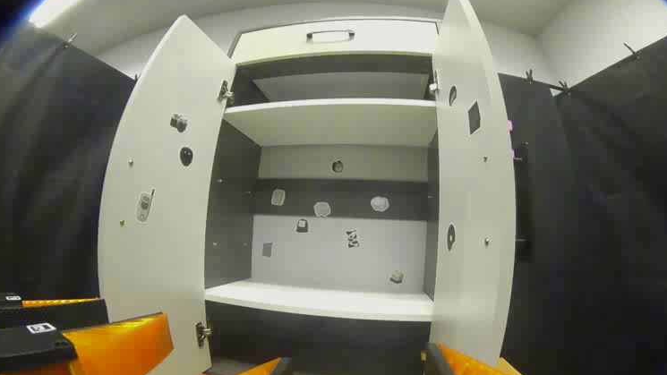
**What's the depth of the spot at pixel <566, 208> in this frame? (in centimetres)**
Approx. 84.9 cm

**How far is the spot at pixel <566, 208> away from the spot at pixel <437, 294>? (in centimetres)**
Approx. 83.1 cm

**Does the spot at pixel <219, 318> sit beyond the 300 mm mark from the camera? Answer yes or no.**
Yes

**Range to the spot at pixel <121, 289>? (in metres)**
Approx. 0.292 m

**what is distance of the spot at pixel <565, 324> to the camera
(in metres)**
Approx. 0.706 m

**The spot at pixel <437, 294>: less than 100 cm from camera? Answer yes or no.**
Yes

